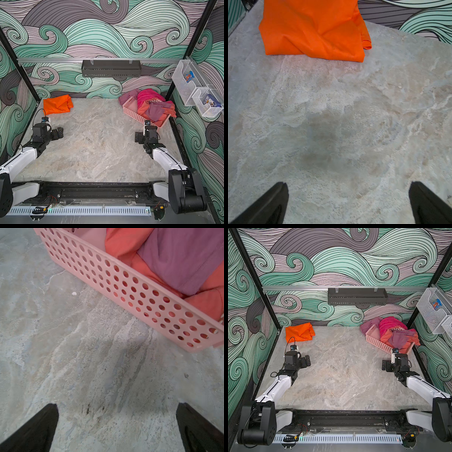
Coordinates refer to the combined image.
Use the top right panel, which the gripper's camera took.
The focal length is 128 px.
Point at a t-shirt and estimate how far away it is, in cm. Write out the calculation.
Location: (314, 29)
Opposite edges: (259, 31), (368, 31)
Apparent size = 368 - 259 = 109 px
True size ≈ 23.5 cm
Distance = focal length * true size / apparent size = 128 * 23.5 / 109 = 27.6 cm
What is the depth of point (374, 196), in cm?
19.4
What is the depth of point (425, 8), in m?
0.36
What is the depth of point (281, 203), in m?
0.09
